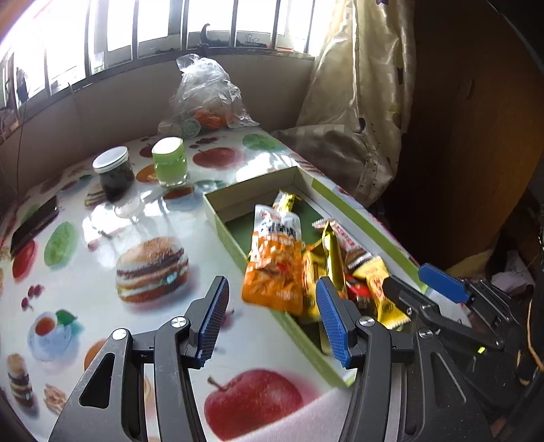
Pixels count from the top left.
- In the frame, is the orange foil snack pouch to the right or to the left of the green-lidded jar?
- right
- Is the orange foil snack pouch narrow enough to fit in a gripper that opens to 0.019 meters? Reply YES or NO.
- NO
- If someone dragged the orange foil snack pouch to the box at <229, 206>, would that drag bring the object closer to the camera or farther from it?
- farther
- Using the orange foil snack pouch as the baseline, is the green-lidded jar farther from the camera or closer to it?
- farther
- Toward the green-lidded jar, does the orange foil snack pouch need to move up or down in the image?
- up
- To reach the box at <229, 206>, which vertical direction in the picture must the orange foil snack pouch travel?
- up
